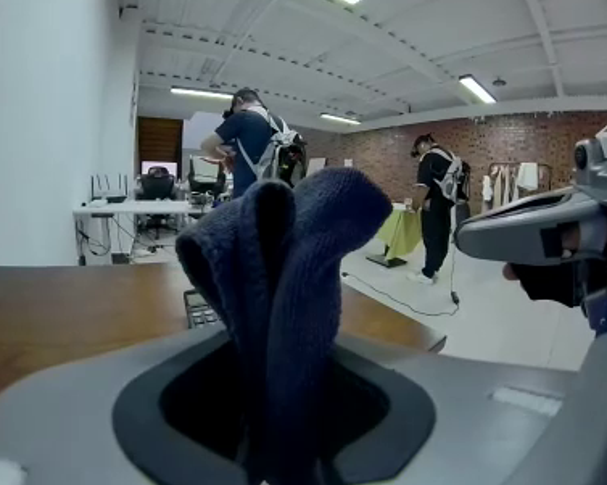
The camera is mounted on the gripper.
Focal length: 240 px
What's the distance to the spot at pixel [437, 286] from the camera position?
~2.60 m
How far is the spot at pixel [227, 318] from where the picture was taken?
~0.09 m
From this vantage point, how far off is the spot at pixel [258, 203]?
~0.09 m
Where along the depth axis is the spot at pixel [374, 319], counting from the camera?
~0.48 m
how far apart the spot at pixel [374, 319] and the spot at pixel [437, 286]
~2.53 m
